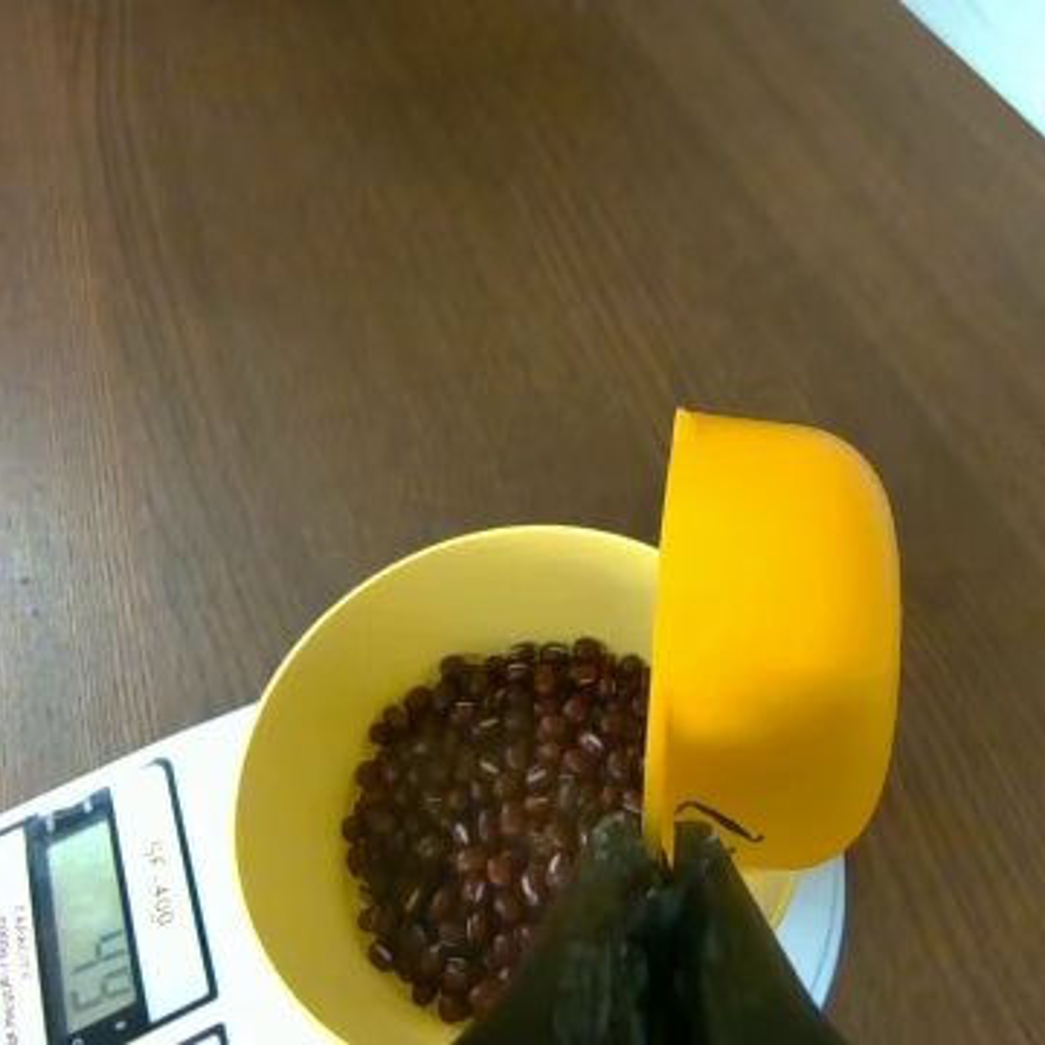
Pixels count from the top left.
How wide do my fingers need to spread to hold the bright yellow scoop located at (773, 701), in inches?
1.2 inches or so.
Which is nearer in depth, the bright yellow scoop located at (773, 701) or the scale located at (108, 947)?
The bright yellow scoop sits closer.
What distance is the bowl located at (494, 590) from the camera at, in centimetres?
Estimated at 23.8 centimetres.
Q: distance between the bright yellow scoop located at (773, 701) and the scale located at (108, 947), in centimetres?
Approximately 22.0 centimetres.
